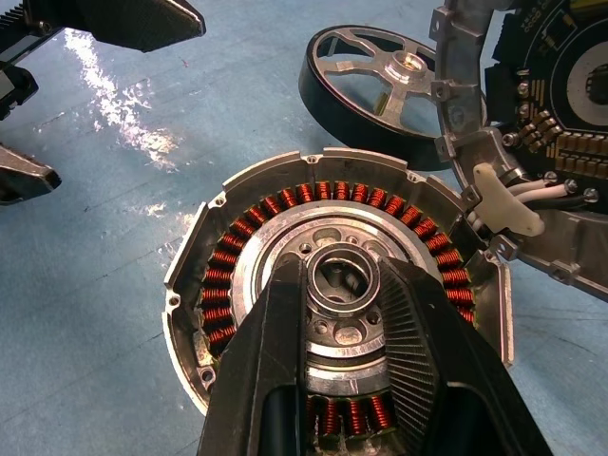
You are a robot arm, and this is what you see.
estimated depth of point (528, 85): 8.9 cm
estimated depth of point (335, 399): 8.7 cm
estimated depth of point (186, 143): 17.8 cm
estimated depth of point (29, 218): 15.7 cm
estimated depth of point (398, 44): 18.2 cm
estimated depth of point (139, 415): 11.6 cm
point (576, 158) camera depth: 8.3 cm
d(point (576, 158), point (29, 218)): 19.0 cm
